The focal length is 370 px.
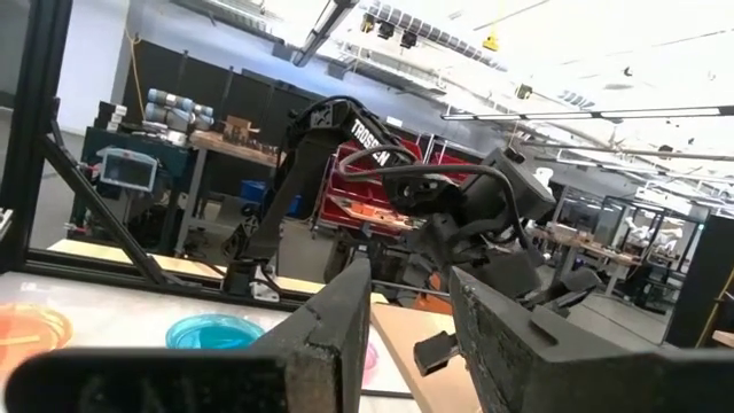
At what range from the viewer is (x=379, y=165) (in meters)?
0.472

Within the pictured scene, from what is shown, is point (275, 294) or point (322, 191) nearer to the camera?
point (275, 294)

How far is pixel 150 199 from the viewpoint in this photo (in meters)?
2.602

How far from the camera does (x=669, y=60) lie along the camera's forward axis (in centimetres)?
358.0

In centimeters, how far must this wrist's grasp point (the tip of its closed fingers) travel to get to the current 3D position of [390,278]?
312.0

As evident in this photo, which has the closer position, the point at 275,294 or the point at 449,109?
the point at 275,294

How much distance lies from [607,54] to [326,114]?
4354 millimetres

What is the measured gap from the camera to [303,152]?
594mm

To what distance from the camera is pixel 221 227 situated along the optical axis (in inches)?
109.59

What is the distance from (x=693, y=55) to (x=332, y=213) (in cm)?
369.4

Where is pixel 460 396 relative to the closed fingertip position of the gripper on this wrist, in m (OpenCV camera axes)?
(0.078, 0.161, 0.246)

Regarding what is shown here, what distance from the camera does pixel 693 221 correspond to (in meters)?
4.902

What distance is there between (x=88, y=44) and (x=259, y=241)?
4.292m

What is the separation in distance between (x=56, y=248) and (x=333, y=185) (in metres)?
3.271

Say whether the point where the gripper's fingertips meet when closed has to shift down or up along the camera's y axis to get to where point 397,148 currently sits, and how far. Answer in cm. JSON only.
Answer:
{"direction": "up", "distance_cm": 9.2}

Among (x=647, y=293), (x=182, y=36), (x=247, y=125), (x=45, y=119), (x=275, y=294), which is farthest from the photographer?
(x=647, y=293)

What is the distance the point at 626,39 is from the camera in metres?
3.482

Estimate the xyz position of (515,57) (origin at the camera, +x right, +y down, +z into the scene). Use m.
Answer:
(1.724, -1.760, 4.321)

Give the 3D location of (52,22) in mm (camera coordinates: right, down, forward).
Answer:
(-452, -267, 528)

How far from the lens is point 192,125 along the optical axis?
2.587 meters

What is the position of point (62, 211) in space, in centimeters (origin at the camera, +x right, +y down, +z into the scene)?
(-223.2, 2.2, 269.1)

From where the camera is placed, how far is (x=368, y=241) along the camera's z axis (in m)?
3.057

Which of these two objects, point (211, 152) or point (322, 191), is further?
point (322, 191)

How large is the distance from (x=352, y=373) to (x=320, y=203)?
12.609 feet

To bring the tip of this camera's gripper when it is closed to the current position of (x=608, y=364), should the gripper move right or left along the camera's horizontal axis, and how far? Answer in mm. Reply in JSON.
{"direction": "right", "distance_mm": 18}

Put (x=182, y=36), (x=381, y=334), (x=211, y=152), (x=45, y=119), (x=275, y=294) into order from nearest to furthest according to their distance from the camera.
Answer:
1. (x=381, y=334)
2. (x=45, y=119)
3. (x=275, y=294)
4. (x=211, y=152)
5. (x=182, y=36)

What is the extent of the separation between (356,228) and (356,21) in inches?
99.57
